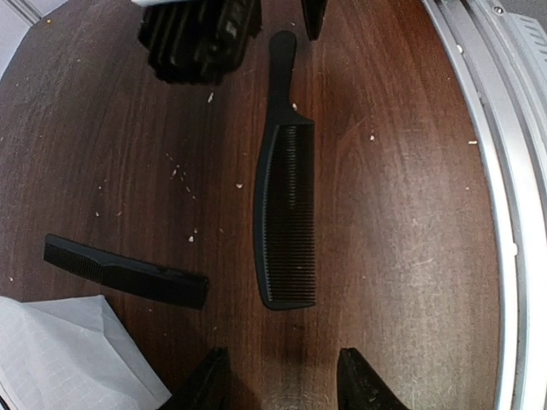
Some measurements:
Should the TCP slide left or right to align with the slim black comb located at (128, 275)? left
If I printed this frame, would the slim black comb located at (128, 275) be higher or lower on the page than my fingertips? higher
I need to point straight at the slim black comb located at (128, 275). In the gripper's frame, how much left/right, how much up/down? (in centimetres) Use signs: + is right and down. (-10.5, 2.3)
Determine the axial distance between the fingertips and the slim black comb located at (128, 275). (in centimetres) 7.7
